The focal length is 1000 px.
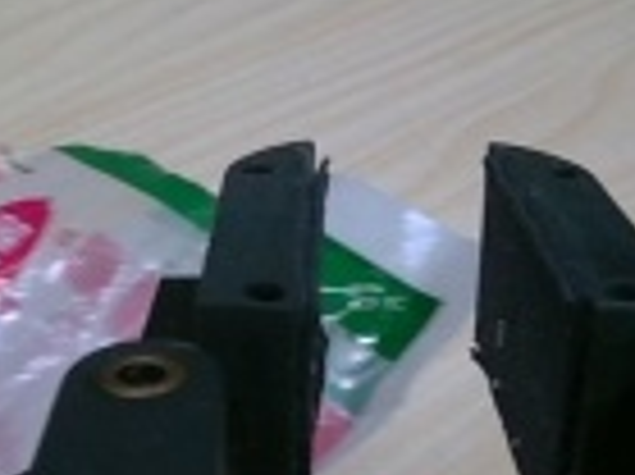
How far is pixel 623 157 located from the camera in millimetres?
300

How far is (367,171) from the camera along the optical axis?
0.28 m

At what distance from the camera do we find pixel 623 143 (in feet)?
1.00

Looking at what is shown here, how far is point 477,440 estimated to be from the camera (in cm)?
22.9

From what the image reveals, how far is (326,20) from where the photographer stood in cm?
32.5

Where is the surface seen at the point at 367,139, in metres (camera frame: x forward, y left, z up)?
(0.290, -0.015, 0.029)

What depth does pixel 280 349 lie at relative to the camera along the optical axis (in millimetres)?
80

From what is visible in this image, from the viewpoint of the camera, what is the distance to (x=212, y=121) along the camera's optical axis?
0.944 ft

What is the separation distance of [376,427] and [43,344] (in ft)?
0.29

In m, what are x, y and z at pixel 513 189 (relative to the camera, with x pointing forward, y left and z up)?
(0.100, -0.020, 0.005)

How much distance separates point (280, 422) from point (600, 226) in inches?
1.38

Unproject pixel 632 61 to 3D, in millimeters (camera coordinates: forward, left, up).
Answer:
(334, -107, 60)

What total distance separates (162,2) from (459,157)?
11.0 cm

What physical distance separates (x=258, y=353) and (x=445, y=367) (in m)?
0.17

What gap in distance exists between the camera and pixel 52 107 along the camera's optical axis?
0.28 m

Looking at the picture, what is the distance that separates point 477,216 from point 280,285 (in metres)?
0.20

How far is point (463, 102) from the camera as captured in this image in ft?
1.01

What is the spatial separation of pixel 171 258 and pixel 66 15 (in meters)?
0.17
